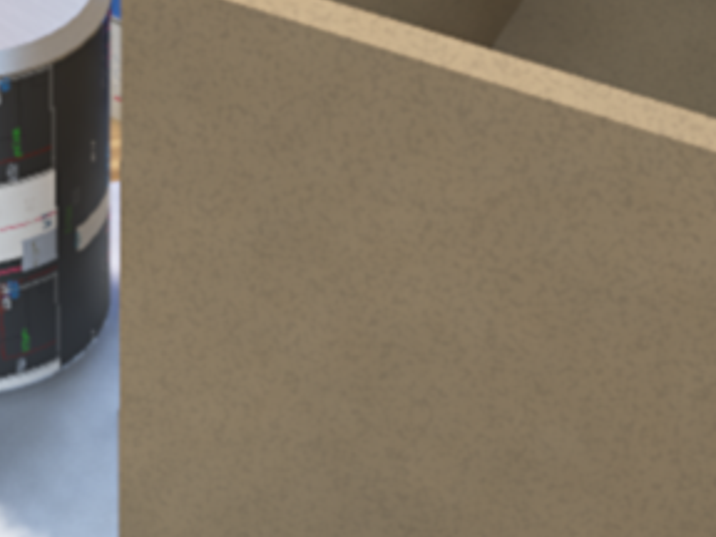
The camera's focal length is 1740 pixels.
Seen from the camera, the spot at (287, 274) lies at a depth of 34.9 cm.
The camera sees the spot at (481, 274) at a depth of 32.9 cm.
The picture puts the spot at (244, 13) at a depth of 31.3 cm.
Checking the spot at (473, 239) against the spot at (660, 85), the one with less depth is the spot at (473, 239).
